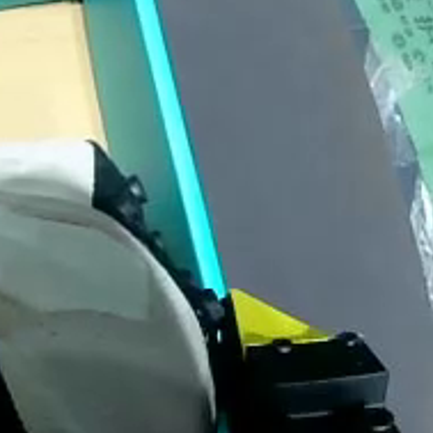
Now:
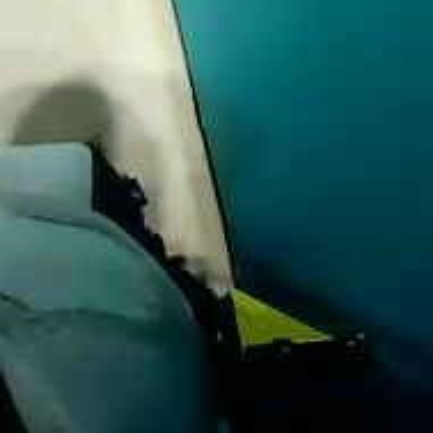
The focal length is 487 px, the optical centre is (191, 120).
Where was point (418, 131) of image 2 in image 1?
[175, 240]
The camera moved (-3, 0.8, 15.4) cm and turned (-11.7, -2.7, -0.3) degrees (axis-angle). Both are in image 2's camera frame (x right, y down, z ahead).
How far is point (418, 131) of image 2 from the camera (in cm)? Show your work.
Same point in image 1: (175, 240)
Lens distortion: too large to triangulate
Depth by eye: about 6.5 cm
